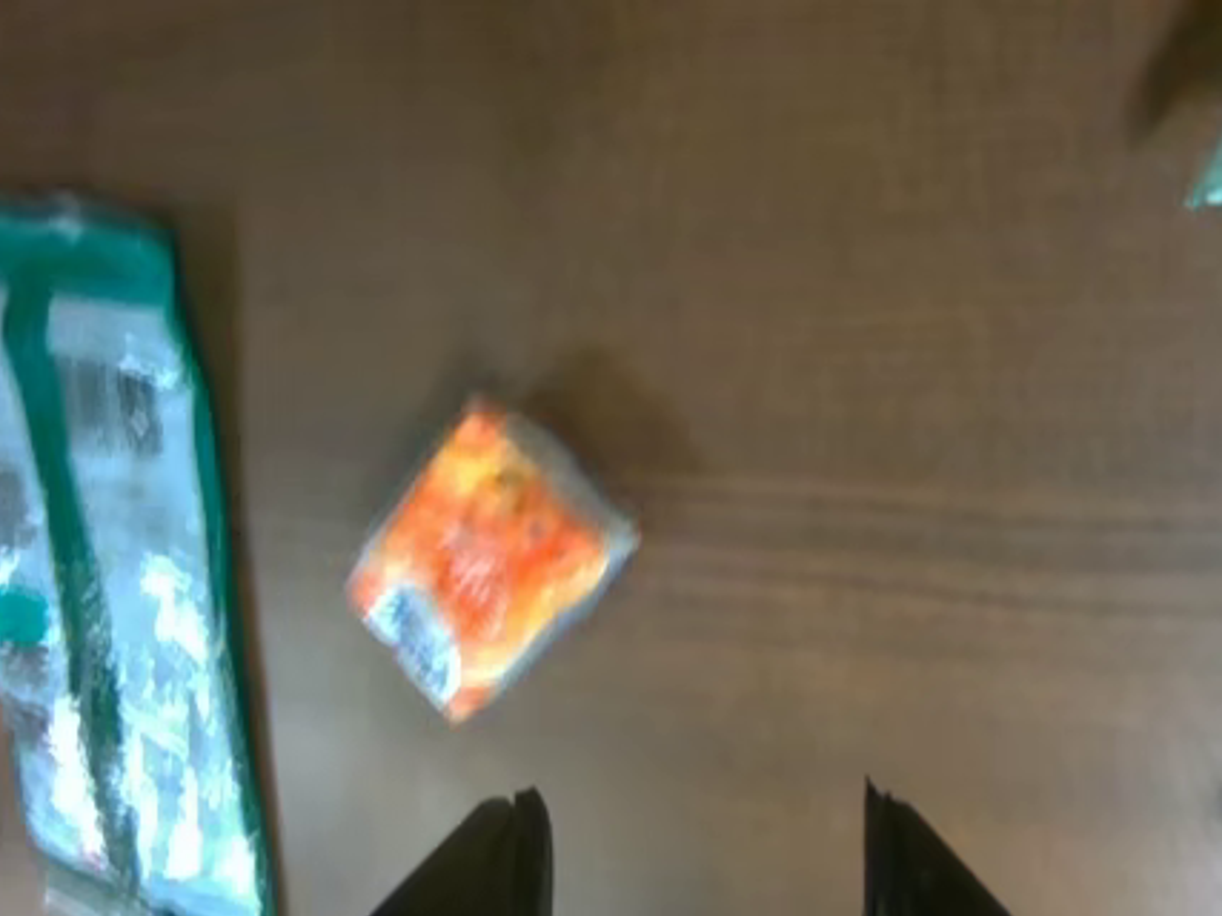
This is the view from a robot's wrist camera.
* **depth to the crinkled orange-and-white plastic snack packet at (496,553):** 24.1 centimetres
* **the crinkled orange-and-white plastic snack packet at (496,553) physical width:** 7.3 centimetres
